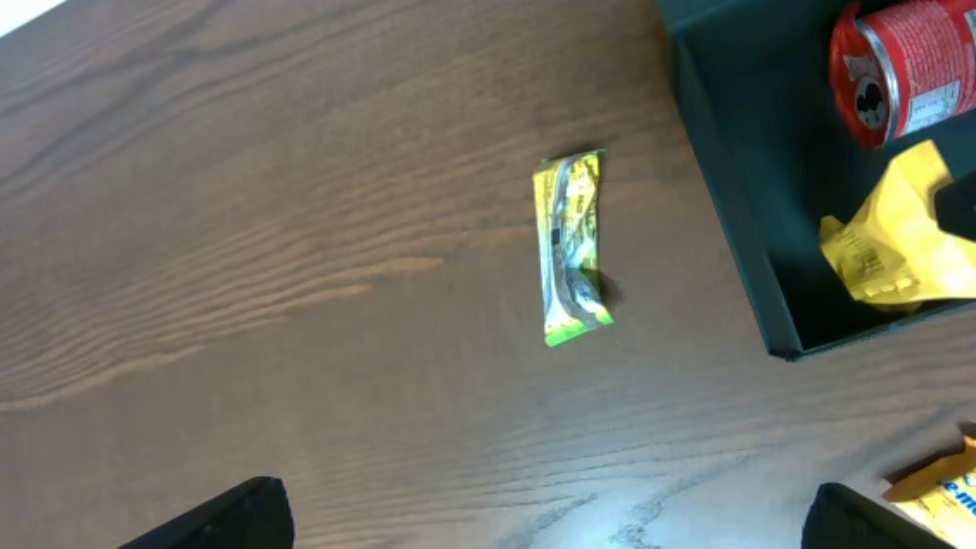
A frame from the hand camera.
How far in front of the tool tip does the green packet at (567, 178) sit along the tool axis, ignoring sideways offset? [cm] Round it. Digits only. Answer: 28
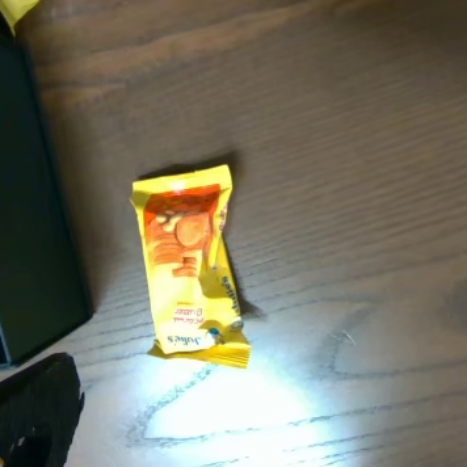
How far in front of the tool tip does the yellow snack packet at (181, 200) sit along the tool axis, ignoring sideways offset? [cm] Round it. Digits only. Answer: 17
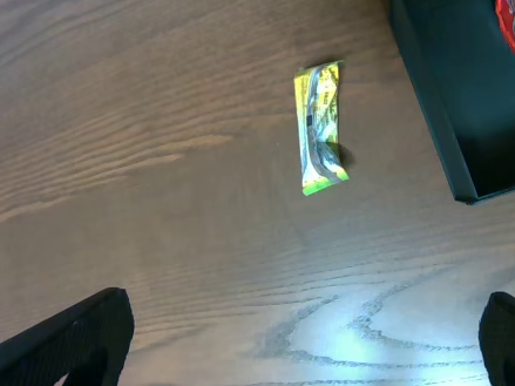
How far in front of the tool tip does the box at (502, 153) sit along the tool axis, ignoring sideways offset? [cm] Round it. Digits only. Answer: 24
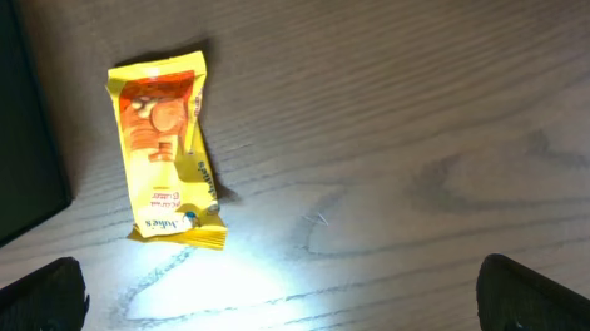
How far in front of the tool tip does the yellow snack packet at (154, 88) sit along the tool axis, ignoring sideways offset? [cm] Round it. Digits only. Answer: 16
